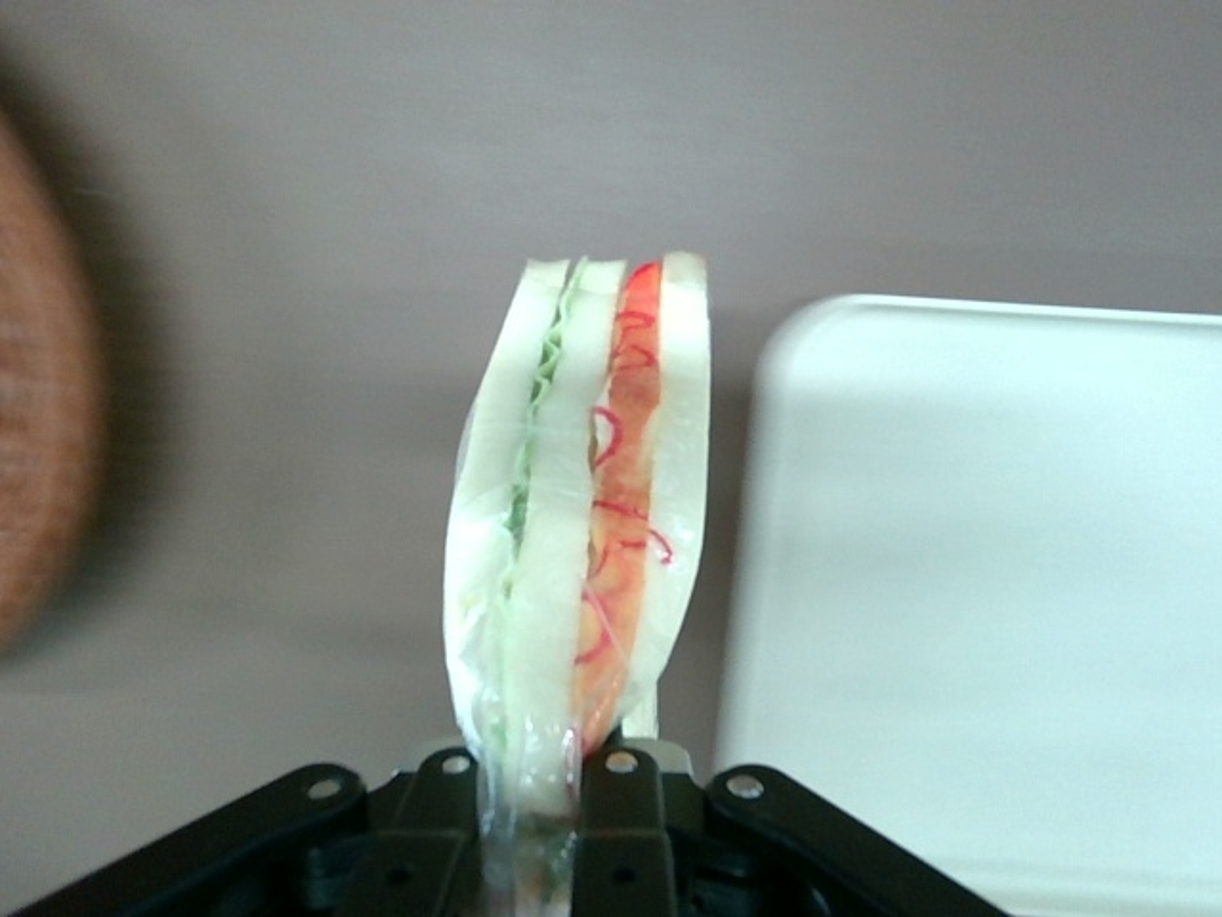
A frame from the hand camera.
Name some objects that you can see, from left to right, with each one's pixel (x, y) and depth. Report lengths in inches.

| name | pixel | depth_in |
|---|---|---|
| brown wicker basket | [50, 362] | 9.4 |
| white tray | [978, 600] | 11.8 |

